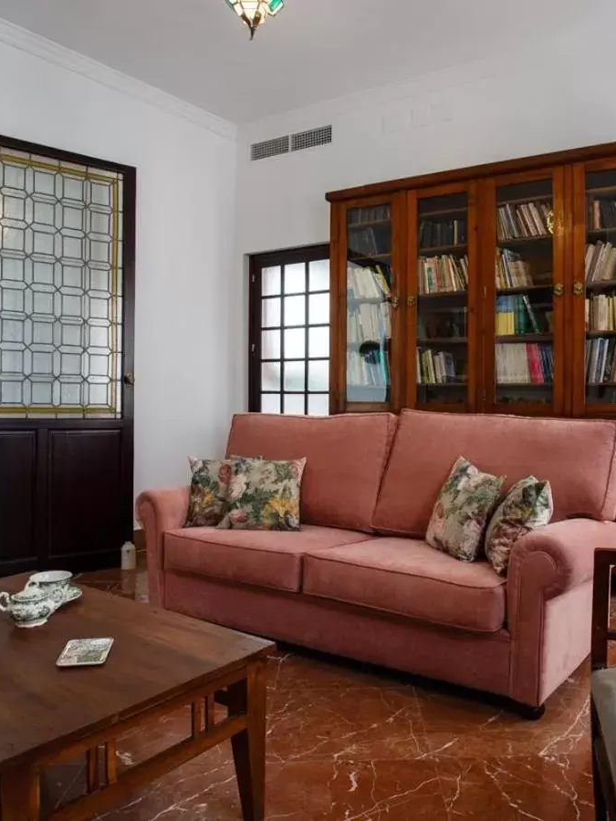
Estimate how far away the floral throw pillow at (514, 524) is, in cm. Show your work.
Edge pixels: (549, 481), (485, 556)
True size ≈ 33.6 cm
Size in the image = √((549 − 485)² + (556 − 481)²) = 99 px
Focal length ≈ 670 px
Depth = focal length × true size ÷ size in the image = 670 × 33.6 ÷ 99 = 227.4 cm
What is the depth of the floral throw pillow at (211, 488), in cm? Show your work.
Edge pixels: (211, 459), (206, 527)
True size ≈ 31.4 cm
Size in the image = √((211 − 206)² + (527 − 459)²) = 68 px
Depth = focal length × true size ÷ size in the image = 670 × 31.4 ÷ 68 = 309.4 cm
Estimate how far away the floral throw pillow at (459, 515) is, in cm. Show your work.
Edge pixels: (479, 469), (446, 554)
True size ≈ 34.0 cm
Size in the image = √((479 − 446)² + (554 − 469)²) = 91 px
Depth = focal length × true size ÷ size in the image = 670 × 34.0 ÷ 91 = 250.3 cm
